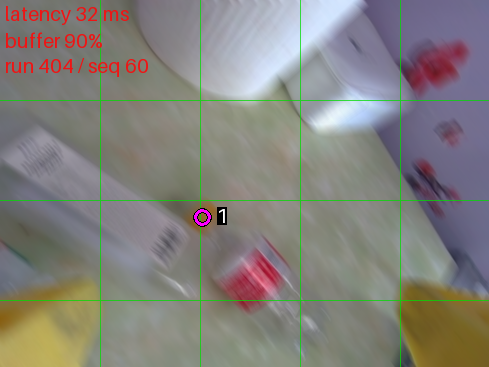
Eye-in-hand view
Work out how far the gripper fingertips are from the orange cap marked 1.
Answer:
174 millimetres
